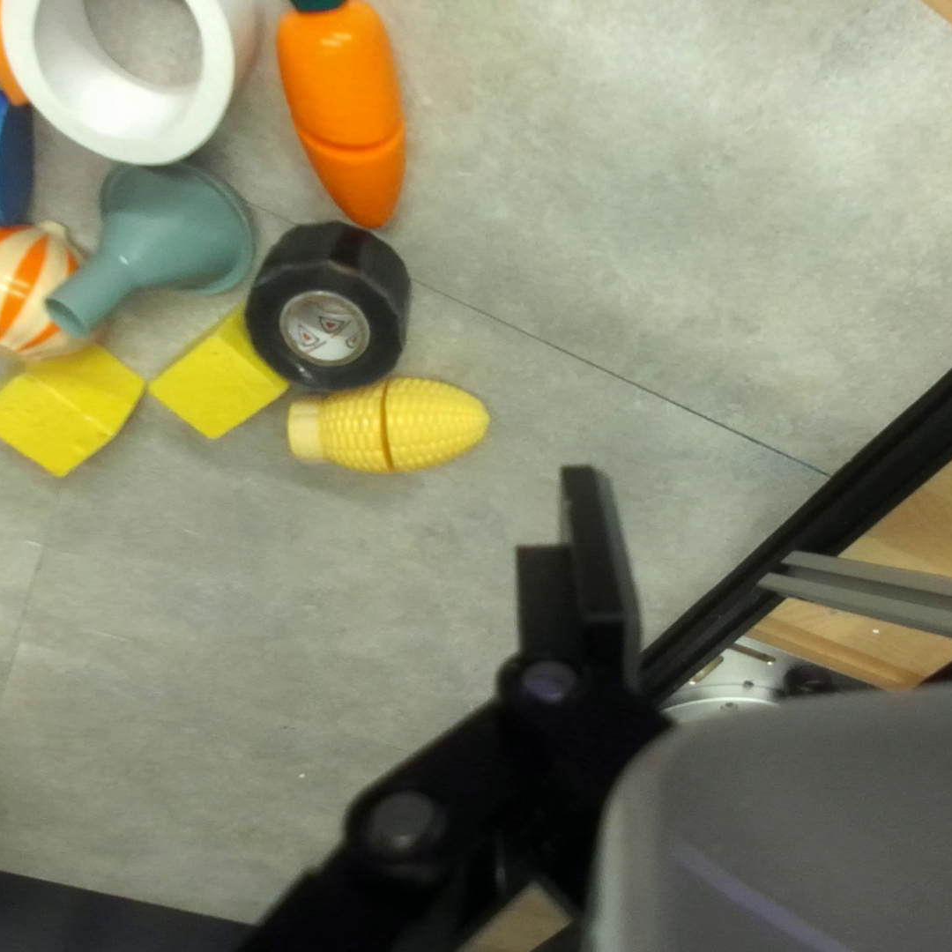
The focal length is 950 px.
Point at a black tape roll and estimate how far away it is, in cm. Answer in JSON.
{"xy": [331, 289], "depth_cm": 32.2}
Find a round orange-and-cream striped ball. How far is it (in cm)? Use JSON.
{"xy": [2, 265], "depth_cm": 30.9}
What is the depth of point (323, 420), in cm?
36.8
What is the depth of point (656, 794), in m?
0.076
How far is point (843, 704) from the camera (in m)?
0.081
